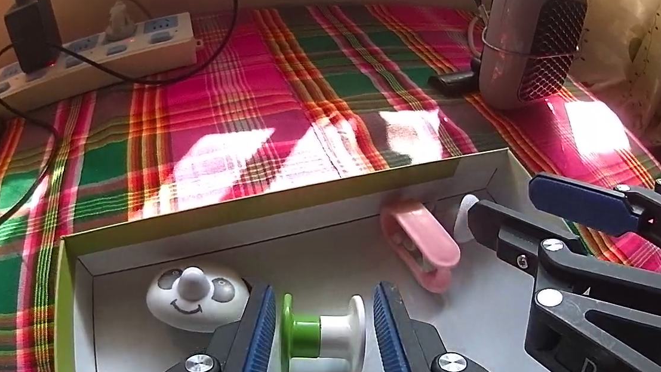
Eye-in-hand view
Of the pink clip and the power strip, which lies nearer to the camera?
The pink clip.

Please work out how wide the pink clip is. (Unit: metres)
0.026 m.

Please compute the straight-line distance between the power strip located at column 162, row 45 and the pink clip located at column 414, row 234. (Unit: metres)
0.252 m.

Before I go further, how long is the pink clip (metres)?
0.047 m.

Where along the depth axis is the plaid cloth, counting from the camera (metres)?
0.277 m.

